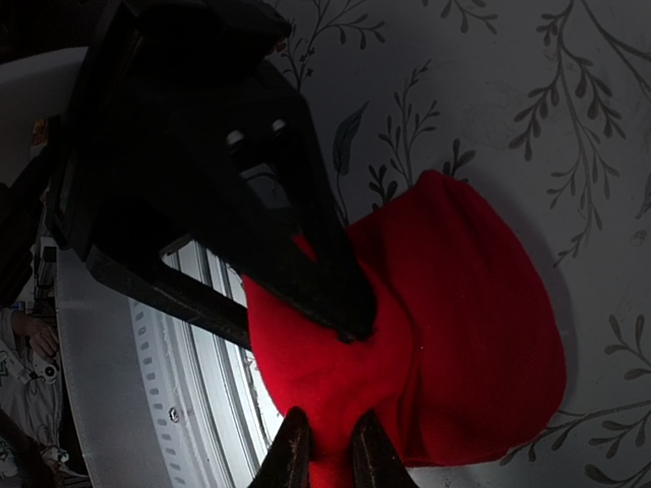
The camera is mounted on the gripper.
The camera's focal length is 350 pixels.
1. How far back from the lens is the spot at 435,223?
9.4 cm.
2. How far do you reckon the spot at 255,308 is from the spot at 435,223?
5.6 cm.
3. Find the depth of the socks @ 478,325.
8.4 cm.
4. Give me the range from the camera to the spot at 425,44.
10.6 cm.
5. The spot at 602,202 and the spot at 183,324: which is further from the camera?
The spot at 183,324.
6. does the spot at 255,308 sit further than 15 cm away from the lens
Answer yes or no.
No.
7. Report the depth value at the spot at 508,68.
8.8 cm.
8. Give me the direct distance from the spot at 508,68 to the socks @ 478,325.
7.8 cm.
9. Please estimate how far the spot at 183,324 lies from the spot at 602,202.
20.2 cm.
